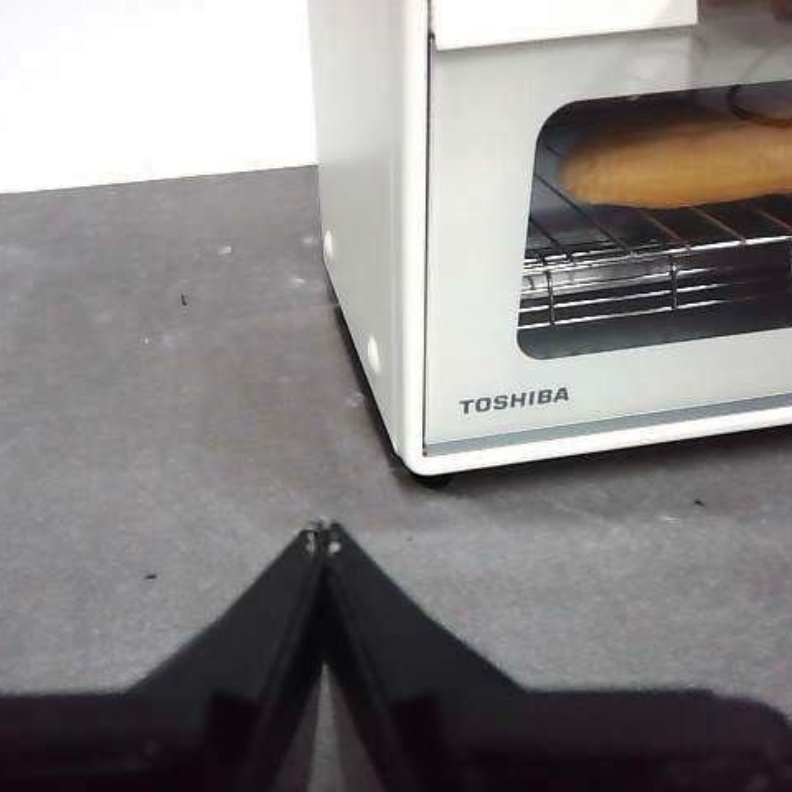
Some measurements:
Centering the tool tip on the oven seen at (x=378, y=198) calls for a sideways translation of 1.8 cm to the right.
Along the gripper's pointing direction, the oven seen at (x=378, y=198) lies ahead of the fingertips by 16.0 cm.
